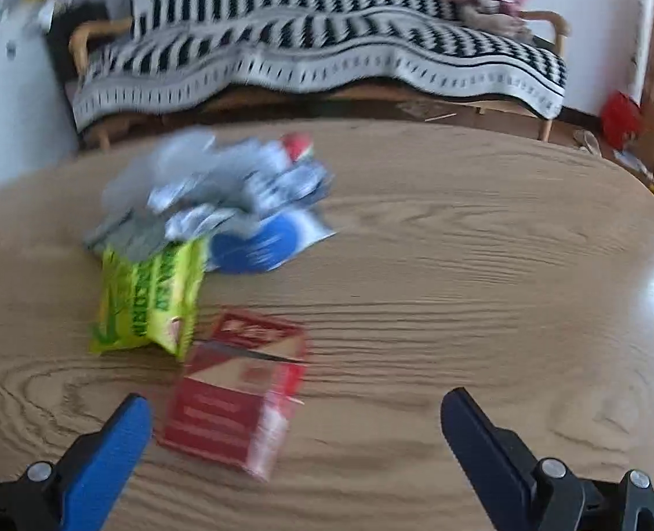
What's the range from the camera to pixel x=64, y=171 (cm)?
Around 41.4cm.

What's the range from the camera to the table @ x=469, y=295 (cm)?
Around 25.1cm.

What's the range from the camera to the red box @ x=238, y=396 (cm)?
Around 16.9cm.

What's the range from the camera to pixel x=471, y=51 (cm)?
Around 85.1cm.

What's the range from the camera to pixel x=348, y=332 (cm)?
Around 23.0cm.

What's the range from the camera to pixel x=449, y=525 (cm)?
Around 14.5cm.

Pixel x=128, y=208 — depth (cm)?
Around 26.8cm.

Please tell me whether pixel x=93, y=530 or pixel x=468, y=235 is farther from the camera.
Pixel x=468, y=235.

